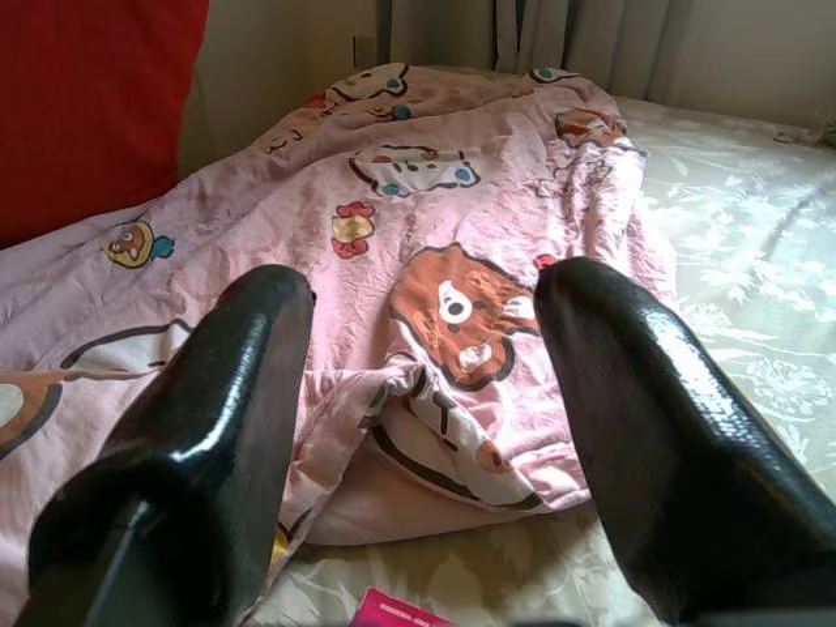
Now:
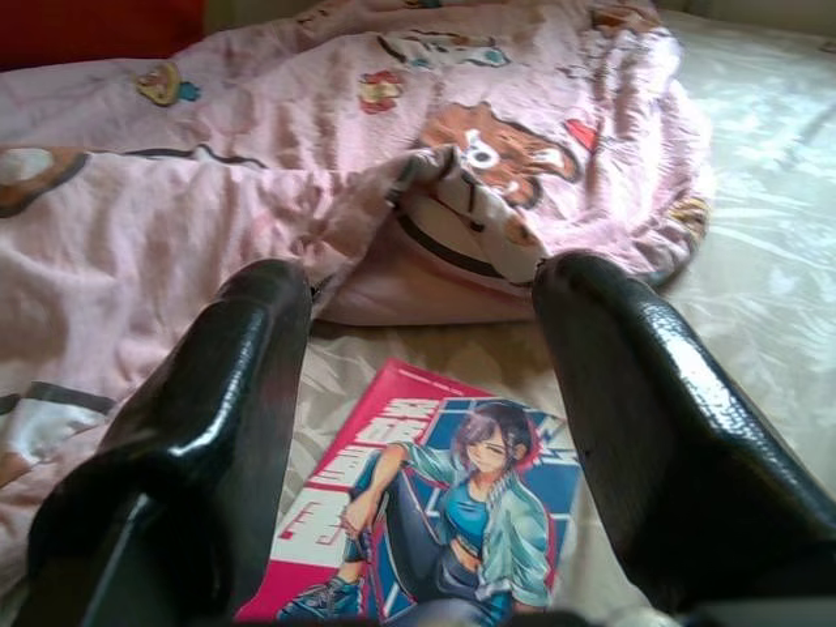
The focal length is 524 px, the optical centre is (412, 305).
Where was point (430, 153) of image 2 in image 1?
[401, 374]
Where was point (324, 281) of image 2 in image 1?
[302, 517]
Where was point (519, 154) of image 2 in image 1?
[492, 303]
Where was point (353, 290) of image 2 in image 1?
[331, 512]
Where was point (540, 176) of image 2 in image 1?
[512, 337]
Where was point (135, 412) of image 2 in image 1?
on the gripper
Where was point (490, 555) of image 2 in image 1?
out of view
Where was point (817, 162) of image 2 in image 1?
[779, 282]
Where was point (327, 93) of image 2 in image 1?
[301, 236]
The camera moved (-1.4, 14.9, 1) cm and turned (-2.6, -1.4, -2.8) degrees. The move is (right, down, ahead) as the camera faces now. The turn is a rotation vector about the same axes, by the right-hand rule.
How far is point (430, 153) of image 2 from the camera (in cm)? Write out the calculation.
Match in image 1: (401, 374)
Lens distortion: small
Corrected for the turn = (401, 374) rotated by (2.6, 1.4, 2.8) degrees = (411, 350)
Parallax in y = 350 − 153 = 197 px
Pixels from centre = 350 − 305 = 45 px
Depth = (focal length × move down − pixels from centre × move ahead) / parallax = (524 × 14.9 − 45 × 1) / 197 = (7807.6 − 45) / 197 = 7762.6 / 197 = 39.4 cm
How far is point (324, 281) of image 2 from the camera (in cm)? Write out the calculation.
Match in image 1: (302, 517)
Lens distortion: small
Corrected for the turn = (302, 517) rotated by (2.6, 1.4, 2.8) degrees = (308, 484)
Parallax in y = 484 − 281 = 203 px
Pixels from centre = 484 − 305 = 179 px
Depth = (focal length × move down − pixels from centre × move ahead) / parallax = (524 × 14.9 − 179 × 1) / 203 = (7807.6 − 179) / 203 = 7628.6 / 203 = 37.6 cm
